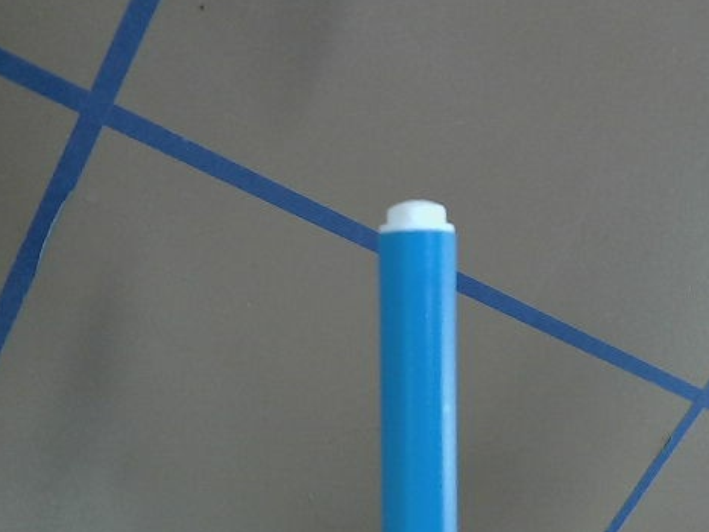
Q: Need depth of the spot at x=387, y=514 from the camera. A rough figure will do. Tell me briefly.
A: Maybe 5 in.
Q: I want to know how far the spot at x=441, y=409 is from the camera. A rough figure will do. Tell me briefly.
A: The spot at x=441, y=409 sits about 5 in away.
Q: Find the distance between the spot at x=586, y=243 and the camera. A rough figure will do. Tell me briefly.
A: Approximately 15 in.
Q: the spot at x=500, y=123 or the spot at x=442, y=224 nearer to camera
Tell me briefly.
A: That would be the spot at x=442, y=224.
Q: How far is the spot at x=387, y=514 from the spot at x=442, y=224? A rough figure will do. Tell me briefly.
A: They're about 2 in apart.
Q: what depth is the spot at x=246, y=385 at
A rough figure will do. Tell me briefly.
A: I'd estimate 14 in.
Q: What's the camera's distance to the spot at x=251, y=257? A rough figure will do. Tell me briefly.
A: Estimated at 13 in.
Q: Any idea how far the spot at x=251, y=257 is from the spot at x=441, y=409? A rough figure will do. Tell me briefly.
A: Looks like 9 in.
